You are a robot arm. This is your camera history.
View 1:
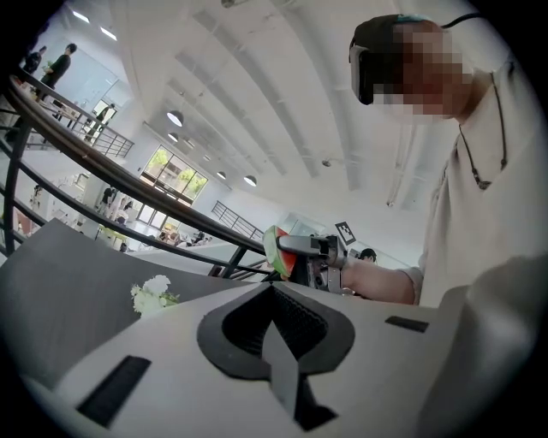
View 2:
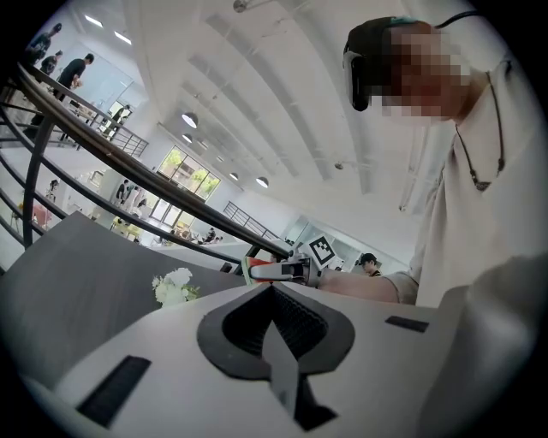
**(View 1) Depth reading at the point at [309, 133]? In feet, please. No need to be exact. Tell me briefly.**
Looks like 8 ft.

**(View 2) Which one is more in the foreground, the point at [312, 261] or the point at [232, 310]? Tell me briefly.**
Closer: the point at [232, 310]

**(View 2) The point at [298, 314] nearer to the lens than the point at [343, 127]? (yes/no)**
yes

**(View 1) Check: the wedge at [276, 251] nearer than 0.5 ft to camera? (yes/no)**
no

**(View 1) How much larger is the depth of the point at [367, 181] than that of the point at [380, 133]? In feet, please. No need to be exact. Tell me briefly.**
It's 3 ft farther away.

